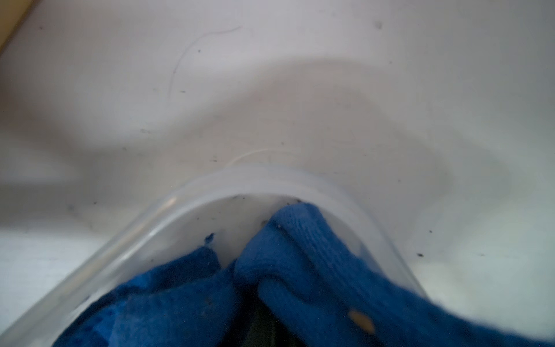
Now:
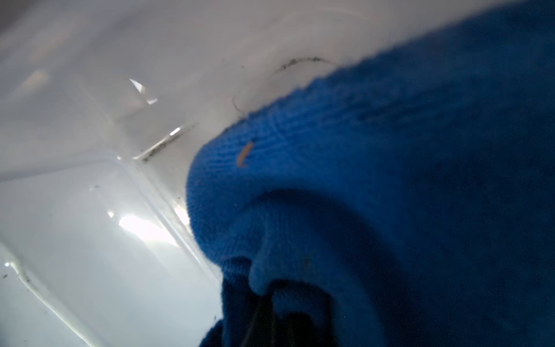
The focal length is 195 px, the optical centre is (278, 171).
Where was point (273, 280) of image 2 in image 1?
moved
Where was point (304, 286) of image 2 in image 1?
moved
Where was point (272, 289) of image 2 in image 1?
moved
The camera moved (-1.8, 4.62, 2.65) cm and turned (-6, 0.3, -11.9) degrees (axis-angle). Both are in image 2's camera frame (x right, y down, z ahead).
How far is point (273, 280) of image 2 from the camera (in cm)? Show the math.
Same point in image 1: it moved, so can't triangulate
Estimated depth ≈ 7.0 cm
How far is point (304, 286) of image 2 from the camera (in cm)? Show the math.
Same point in image 1: it moved, so can't triangulate
Estimated depth ≈ 6.9 cm
